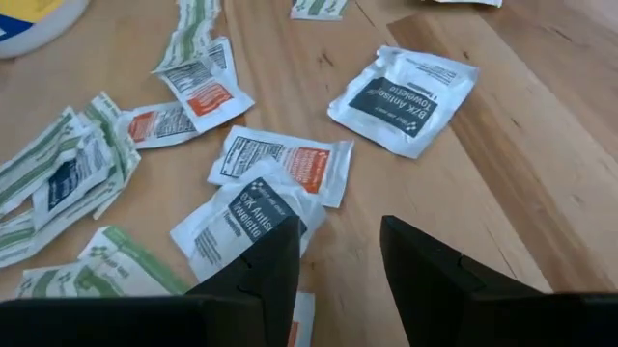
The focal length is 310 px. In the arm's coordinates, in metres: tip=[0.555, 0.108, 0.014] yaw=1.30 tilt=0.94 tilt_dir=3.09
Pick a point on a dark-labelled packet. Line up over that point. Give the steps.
Dark-labelled packet: at (245, 214)
Going straight down, the gripper lands at: (351, 237)
Error right in the image ≈ -0.043 m
Error up in the image ≈ 0.013 m
Image right, in the arm's axes = (cos(yaw), sin(yaw)) = (cos(1.30), sin(1.30)) = (0.267, 0.964)
Image up, in the arm's axes = (-sin(yaw), cos(yaw)) = (-0.964, 0.267)
Move = error right × image right + error up × image up = -0.043 × (0.267, 0.964) + 0.013 × (-0.964, 0.267) = (-0.024, -0.038) m
Target = tip + move = (0.555, 0.108) + (-0.024, -0.038) = (0.531, 0.070) m
Length of the move = √((-0.024)² + (-0.038)²) = 0.045 m
Lined up to begin with (within 0.02 m)? 0.045 ≥ 0.02, so no
